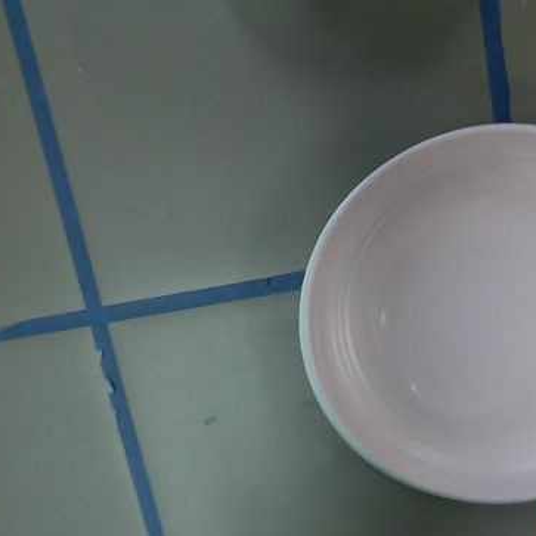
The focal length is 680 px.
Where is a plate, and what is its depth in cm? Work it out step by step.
Pixel: (501, 309)
Endpoints: (501, 124), (501, 501)
Size in pixels = 501 - 124 = 377 px
Physical size ≈ 20.1 cm
Depth = focal length · physical size / size in pixels = 680 · 20.1 / 377 = 36.3 cm
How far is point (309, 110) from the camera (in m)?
0.366
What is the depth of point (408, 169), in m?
0.349
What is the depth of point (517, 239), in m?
0.372
